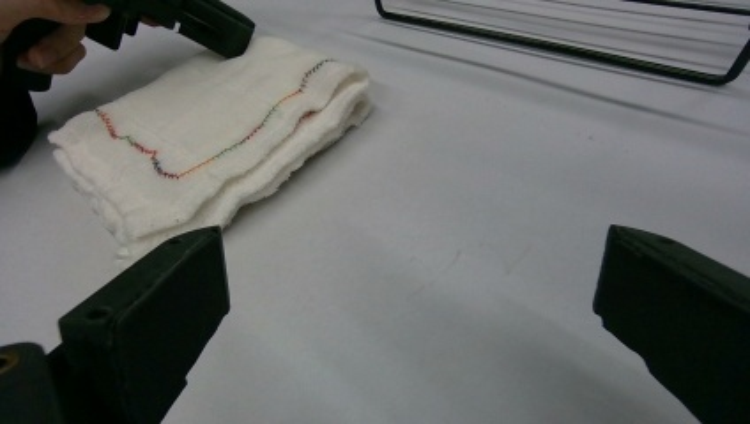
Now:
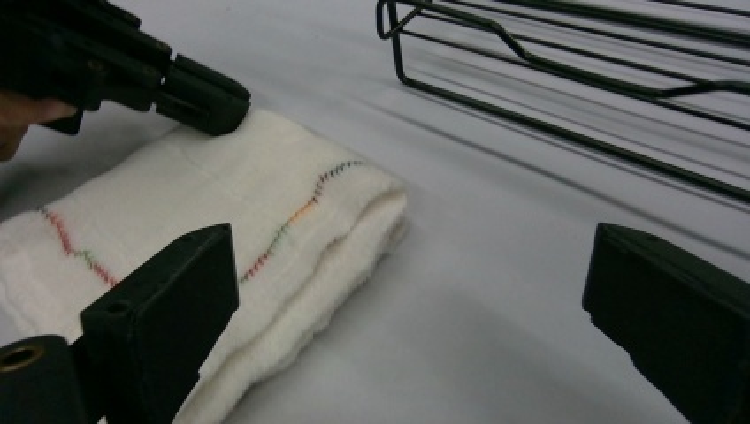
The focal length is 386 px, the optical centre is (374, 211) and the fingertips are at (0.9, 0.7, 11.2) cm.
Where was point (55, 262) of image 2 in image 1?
[106, 143]
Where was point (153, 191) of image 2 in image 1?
[177, 94]
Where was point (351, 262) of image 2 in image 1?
[322, 123]
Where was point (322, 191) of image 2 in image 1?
[307, 84]
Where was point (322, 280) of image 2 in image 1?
[300, 135]
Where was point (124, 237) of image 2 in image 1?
[156, 124]
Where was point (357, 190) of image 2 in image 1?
[331, 77]
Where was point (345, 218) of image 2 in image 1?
[322, 98]
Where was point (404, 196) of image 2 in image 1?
[366, 80]
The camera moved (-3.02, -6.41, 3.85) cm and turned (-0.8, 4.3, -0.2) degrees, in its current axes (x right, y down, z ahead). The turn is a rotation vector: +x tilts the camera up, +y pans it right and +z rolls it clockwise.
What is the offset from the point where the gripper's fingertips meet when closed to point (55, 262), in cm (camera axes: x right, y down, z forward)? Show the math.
Match in image 1: (106, 143)
Lens distortion: small
Corrected for the turn = (106, 143) rotated by (0.8, -4.3, 0.2) degrees = (60, 132)
Disparity in y = 132 - 262 = -130 px
Pixels from centre = 132 - 211 = -79 px
Depth = (focal length · move down - pixels from centre · move ahead) / disparity = (386 · (-6.41) - (-79) · 3.85) / (-130) = (-2474.26 - (-304.15)) / (-130) = -2170.11 / (-130) = 16.7 cm
Right of the camera ≈ -14.0 cm
Down from the camera ≈ 2.2 cm
Offset = (right, down, depth) - fingertips = (-14.0, 2.2, 16.7) - (0.9, 0.7, 11.2) = (-14.9, 1.5, 5.5) cm
Between the fingers? no
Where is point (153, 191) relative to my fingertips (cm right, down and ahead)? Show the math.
Match in image 1: (177, 94)
Lens distortion: small
Corrected for the turn = (177, 94) rotated by (0.8, -4.3, 0.2) degrees = (138, 82)
Disparity in y = 82 - 191 = -109 px
Pixels from centre = 82 - 211 = -129 px
Depth = (focal length · move down - pixels from centre · move ahead) / disparity = (386 · (-6.41) - (-129) · 3.85) / (-109) = (-2474.26 - (-496.65)) / (-109) = -1977.61 / (-109) = 18.1 cm
Right of the camera = (x - centre x) · depth / focal length = (153 - 374) · 18.1 / 386 = -10.4 cm
Down from the camera = (y - centre y) · depth / focal length = (191 - 211) · 18.1 / 386 = -0.9 cm
Offset = (right, down, depth) - fingertips = (-10.4, -0.9, 18.1) - (0.9, 0.7, 11.2) = (-11.3, -1.6, 6.9) cm
Between the fingers? no
